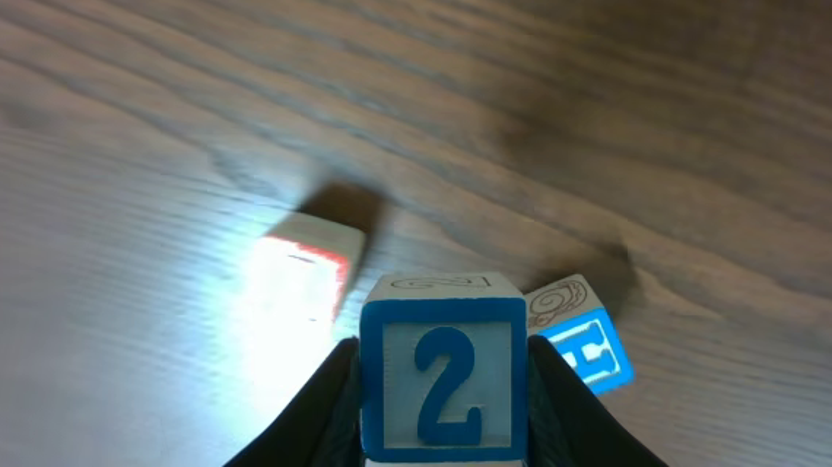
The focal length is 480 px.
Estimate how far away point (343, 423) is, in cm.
7.7
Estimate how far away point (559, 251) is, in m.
0.183
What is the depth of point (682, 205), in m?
0.177
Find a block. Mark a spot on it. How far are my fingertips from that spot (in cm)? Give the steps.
Where the fingertips would meet: at (435, 376), depth: about 9.5 cm
Block: at (443, 320), depth: about 8.1 cm
Ahead = object depth - fingertip depth = 8.1 - 9.5 = -1.4 cm
Right of the fingertips: about 0.1 cm
Down from the fingertips: about -1.5 cm
Distance = sqrt(ahead^2 + right^2 + down^2) = sqrt((-1.4)^2 + 0.1^2 + (-1.5)^2) = 2.1 cm
